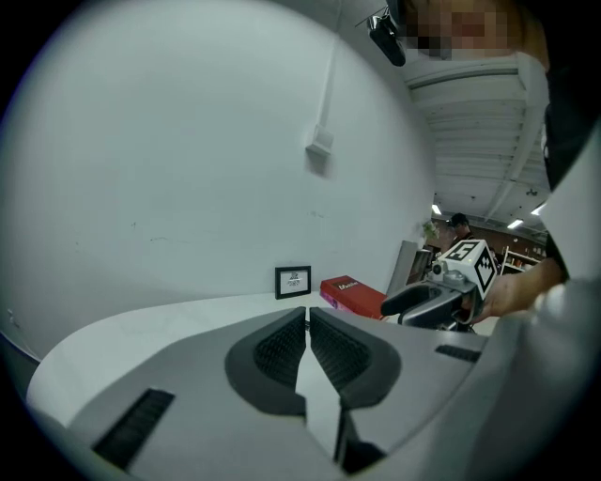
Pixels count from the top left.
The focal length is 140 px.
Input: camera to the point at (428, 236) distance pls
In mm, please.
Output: 1157 millimeters
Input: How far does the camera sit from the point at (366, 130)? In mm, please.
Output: 584 millimeters
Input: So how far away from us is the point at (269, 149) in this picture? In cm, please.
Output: 39.3 centimeters
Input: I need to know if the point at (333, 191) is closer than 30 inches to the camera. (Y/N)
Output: Y
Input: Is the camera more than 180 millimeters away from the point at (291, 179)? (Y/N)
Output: Y
